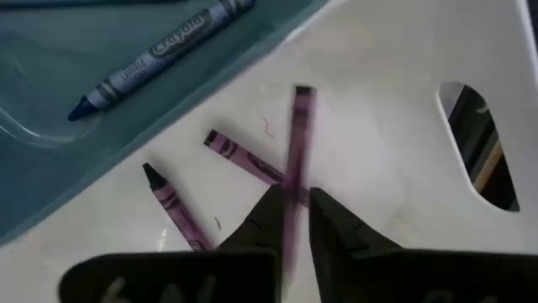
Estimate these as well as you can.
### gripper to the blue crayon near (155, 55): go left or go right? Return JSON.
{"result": "left"}

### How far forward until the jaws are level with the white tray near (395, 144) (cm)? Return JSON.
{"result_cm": 3.6}

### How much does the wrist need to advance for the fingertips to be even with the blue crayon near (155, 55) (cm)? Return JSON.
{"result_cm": 1.6}

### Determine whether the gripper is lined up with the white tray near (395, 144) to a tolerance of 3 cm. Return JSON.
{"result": false}

